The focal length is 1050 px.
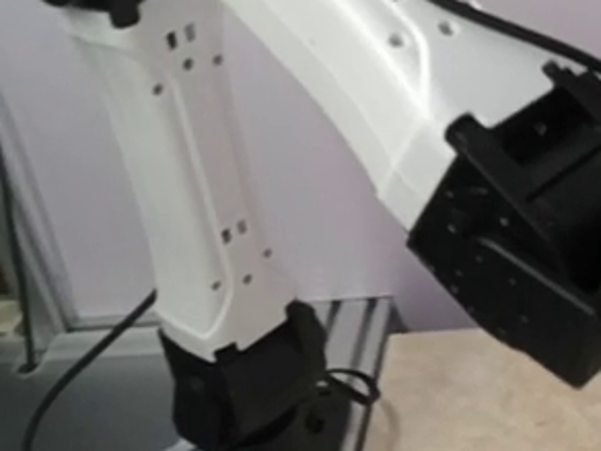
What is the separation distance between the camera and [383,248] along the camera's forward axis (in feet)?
2.67

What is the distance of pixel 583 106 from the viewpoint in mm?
337

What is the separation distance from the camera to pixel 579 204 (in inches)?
12.27

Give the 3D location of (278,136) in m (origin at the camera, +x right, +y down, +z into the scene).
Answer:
(-0.016, -0.066, 0.784)

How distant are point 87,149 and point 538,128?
0.54 meters

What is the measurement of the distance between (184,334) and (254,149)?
10.74 inches

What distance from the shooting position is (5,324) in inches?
35.98

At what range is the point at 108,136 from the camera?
80.0 cm

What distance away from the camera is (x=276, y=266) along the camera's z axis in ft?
1.79

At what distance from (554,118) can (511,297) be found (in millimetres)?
63

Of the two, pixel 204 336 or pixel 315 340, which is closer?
pixel 204 336

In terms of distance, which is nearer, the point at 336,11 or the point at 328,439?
the point at 336,11

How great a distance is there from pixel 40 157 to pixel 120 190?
69mm

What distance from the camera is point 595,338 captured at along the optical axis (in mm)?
299

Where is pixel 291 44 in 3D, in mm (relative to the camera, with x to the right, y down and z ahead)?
(-3, -63, 364)

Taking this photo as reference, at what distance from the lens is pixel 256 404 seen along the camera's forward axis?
1.836 ft

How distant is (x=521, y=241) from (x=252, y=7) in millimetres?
131

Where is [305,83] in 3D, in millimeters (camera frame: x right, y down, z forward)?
(2, -50, 368)

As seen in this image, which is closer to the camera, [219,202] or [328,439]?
[219,202]

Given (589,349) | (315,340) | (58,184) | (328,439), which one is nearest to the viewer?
(589,349)

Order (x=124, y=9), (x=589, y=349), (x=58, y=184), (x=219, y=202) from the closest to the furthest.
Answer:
(x=589, y=349)
(x=124, y=9)
(x=219, y=202)
(x=58, y=184)

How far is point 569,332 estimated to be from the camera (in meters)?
0.30

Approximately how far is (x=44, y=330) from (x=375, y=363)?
30.0 centimetres
